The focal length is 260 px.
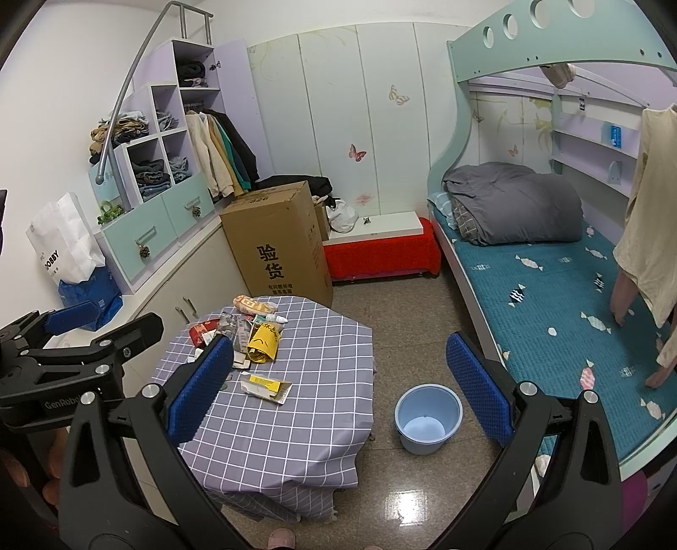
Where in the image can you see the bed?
[562, 305]

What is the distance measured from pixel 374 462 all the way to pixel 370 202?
5.522ft

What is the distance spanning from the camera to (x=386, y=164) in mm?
1767

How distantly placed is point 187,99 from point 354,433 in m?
1.966

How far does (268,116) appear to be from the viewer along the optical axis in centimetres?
162.8

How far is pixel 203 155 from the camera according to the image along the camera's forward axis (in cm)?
123.8

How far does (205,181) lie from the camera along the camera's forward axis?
1.306 m

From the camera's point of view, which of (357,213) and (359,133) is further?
(357,213)

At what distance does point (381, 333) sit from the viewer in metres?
1.482

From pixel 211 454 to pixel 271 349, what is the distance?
0.280 m

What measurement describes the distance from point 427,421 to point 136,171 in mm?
1682

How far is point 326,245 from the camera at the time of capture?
1.735 m

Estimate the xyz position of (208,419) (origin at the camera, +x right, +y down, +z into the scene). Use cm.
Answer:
(-27.9, 33.8, 42.6)

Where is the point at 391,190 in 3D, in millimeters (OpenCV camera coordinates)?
(383, -524, 1867)

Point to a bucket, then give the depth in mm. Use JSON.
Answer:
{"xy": [427, 418], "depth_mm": 932}

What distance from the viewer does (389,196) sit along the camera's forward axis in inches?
74.55

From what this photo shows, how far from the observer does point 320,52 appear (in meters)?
1.357

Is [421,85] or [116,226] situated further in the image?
[421,85]

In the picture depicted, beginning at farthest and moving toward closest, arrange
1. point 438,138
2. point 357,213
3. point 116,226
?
point 357,213, point 438,138, point 116,226
